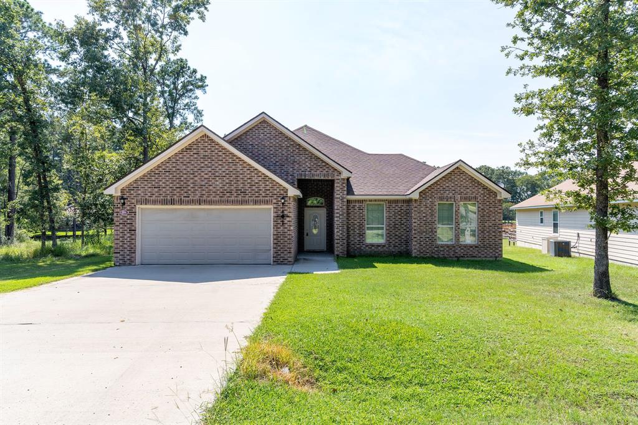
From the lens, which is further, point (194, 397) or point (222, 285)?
point (222, 285)

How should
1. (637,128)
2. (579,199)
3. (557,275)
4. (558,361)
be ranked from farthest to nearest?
1. (557,275)
2. (579,199)
3. (637,128)
4. (558,361)

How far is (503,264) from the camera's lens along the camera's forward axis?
43.6 ft

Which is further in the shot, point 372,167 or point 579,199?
point 372,167

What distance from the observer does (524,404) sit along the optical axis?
3.53 meters

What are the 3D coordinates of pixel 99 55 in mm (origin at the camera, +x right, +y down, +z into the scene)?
(-13086, -9363, 19547)

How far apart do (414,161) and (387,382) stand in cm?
1610

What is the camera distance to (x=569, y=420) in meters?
3.29

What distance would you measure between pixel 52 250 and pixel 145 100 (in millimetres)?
10523

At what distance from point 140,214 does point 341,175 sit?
26.5ft

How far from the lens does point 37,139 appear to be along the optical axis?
17.7 metres

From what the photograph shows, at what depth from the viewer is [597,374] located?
13.5 feet

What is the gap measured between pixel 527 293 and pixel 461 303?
246 cm

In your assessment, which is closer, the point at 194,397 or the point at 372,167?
the point at 194,397

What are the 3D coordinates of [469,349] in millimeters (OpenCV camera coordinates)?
(2120, 1936, 4609)

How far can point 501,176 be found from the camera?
76875 millimetres

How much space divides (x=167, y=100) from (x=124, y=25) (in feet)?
22.9

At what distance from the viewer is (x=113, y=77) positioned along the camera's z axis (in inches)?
778

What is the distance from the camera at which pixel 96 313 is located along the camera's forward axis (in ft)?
21.2

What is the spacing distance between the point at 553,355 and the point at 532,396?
4.05 ft

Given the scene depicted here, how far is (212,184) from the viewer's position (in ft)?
39.7

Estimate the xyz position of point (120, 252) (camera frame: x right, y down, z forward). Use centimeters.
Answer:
(-735, 149, 1211)

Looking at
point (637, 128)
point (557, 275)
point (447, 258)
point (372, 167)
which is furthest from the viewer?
point (372, 167)
